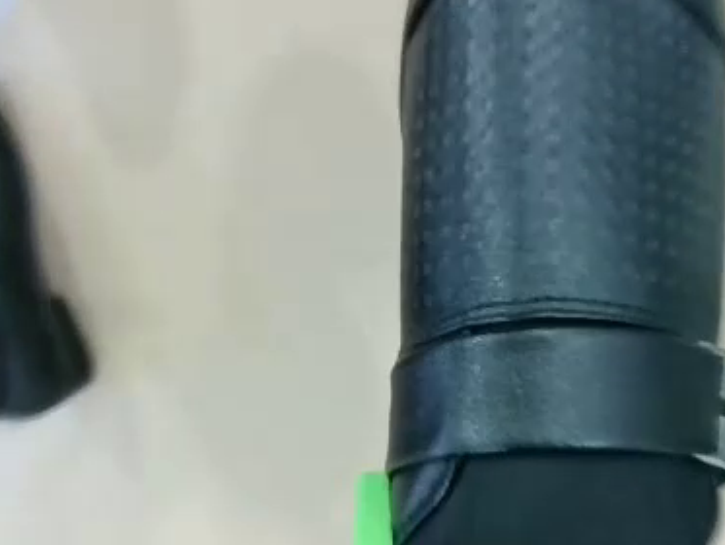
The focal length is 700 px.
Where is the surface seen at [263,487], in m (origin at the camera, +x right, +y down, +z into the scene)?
(-0.071, 0.151, 0.484)

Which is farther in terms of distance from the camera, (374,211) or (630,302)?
(374,211)

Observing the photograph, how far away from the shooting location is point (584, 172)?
0.369 ft

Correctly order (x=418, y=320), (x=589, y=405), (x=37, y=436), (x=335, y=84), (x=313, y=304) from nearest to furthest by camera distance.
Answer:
(x=589, y=405) → (x=418, y=320) → (x=335, y=84) → (x=313, y=304) → (x=37, y=436)

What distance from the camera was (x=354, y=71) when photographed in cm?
39.0

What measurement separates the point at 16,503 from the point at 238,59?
49.5 cm

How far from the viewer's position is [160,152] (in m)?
0.455

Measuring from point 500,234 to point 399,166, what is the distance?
28.5cm

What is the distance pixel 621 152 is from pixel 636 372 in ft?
0.120

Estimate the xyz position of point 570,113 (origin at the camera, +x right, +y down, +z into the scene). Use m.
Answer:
(0.035, -0.027, 0.114)

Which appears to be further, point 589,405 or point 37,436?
point 37,436

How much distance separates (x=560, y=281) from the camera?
0.361 feet

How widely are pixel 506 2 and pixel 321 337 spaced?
1.091ft

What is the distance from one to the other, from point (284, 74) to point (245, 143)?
0.162 feet

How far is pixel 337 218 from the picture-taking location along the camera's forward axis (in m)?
0.415

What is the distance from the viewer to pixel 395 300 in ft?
1.350

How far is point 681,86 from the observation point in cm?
11.5

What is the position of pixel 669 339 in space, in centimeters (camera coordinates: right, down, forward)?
(5.0, 1.0, 10.7)

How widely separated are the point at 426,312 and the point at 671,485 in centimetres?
5.1

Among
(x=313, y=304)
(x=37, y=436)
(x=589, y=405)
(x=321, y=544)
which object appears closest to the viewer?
(x=589, y=405)

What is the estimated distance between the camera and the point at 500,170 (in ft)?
0.386

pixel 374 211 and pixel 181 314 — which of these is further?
pixel 181 314

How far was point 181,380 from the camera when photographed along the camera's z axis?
0.492 m
